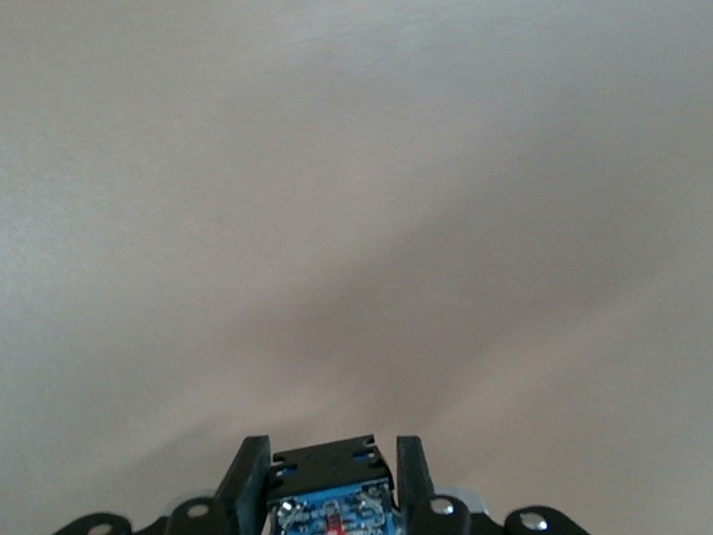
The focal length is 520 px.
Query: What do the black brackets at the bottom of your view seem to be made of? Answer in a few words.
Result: Black plastic or painted metal
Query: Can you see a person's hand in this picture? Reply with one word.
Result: No
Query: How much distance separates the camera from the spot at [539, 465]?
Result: Approximately 251 millimetres
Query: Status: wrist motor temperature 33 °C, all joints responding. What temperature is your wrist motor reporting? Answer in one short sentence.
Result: My wrist motor is at 33 °C.
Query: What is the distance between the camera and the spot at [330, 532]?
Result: Approximately 131 millimetres
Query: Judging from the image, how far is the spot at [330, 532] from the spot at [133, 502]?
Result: Approximately 115 millimetres
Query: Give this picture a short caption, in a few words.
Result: Gripper parts against a plain pale background
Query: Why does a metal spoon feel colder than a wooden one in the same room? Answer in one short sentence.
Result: Metal conducts heat away from your skin faster than wood does.
